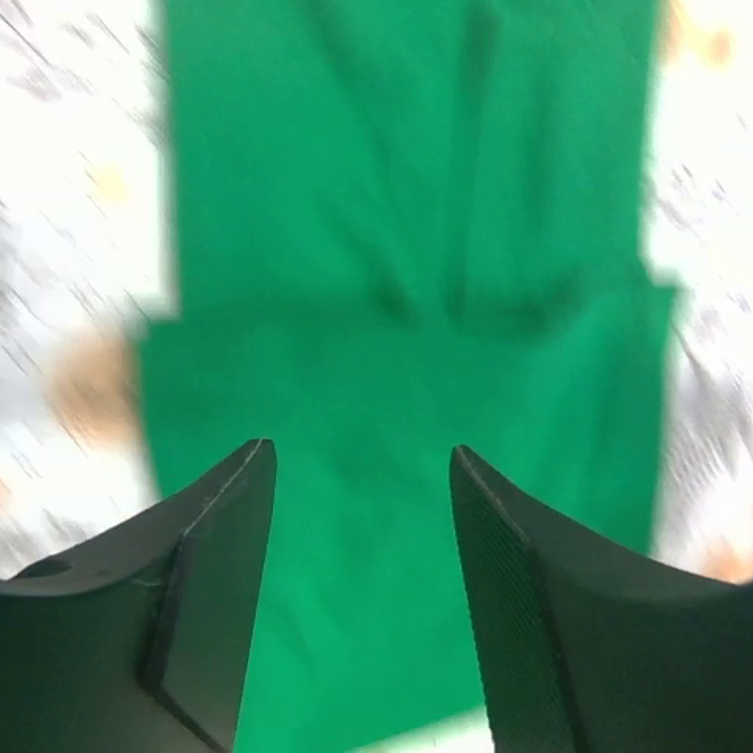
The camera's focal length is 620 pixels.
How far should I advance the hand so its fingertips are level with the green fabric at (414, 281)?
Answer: About 0.106 meters along the axis.
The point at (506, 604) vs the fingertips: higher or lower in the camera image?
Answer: In the camera image, the point at (506, 604) appears lower than the fingertips.
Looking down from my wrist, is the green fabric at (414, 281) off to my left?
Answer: no
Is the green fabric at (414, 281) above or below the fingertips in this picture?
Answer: The green fabric at (414, 281) appears above the fingertips in the picture.
